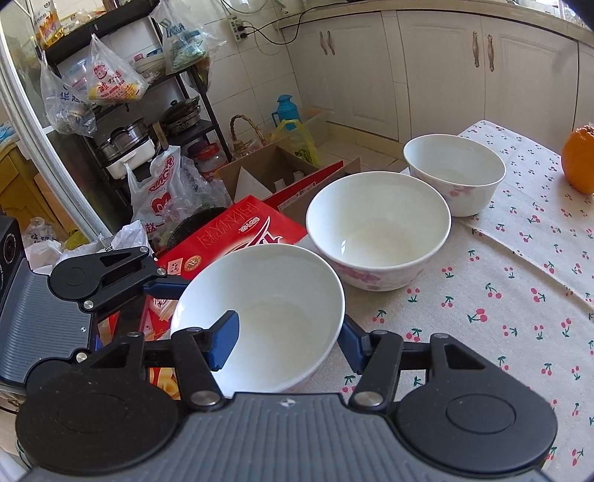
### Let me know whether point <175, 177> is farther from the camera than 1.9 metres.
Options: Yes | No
No

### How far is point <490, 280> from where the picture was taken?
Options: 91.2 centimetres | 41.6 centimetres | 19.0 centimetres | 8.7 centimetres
19.0 centimetres

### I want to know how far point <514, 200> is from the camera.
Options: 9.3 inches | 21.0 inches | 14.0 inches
9.3 inches

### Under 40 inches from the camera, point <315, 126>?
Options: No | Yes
No

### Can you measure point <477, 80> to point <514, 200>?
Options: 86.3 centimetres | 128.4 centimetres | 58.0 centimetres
86.3 centimetres

